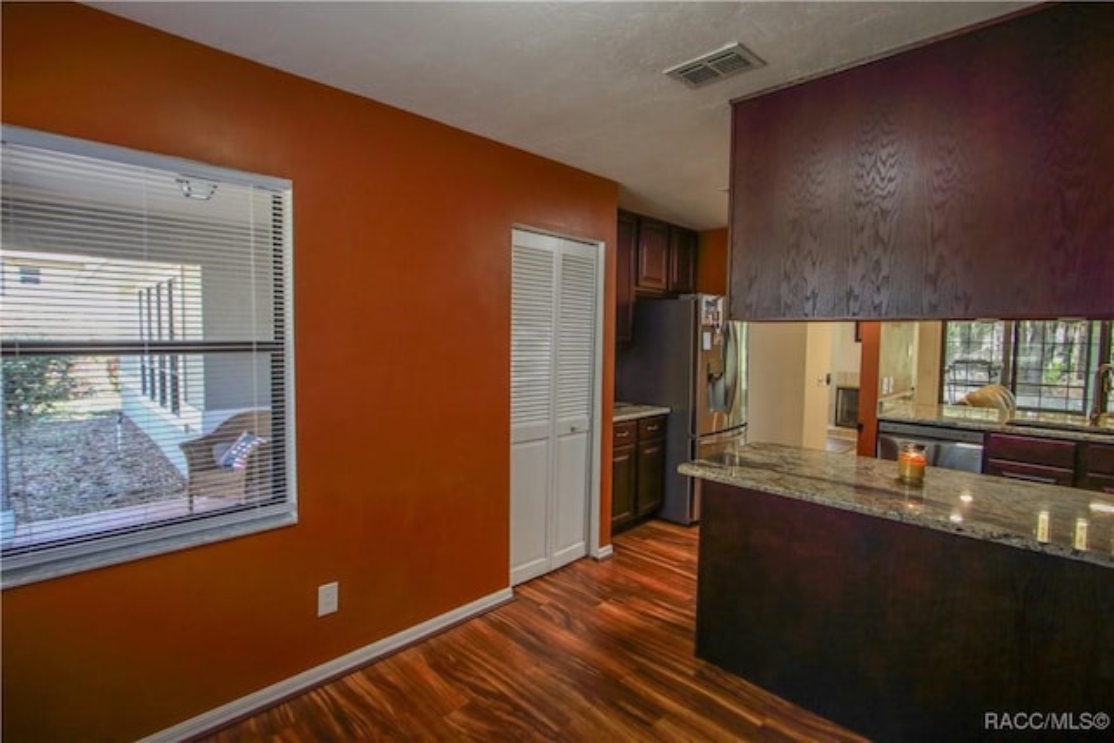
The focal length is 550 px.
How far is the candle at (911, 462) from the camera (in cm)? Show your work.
Opposite edges: (912, 443), (912, 486)
Physical span ~ 16.6 cm
Apparent span = 486 - 443 = 43 px
Distance = focal length * physical span / apparent span = 550 * 16.6 / 43 = 212.3 cm
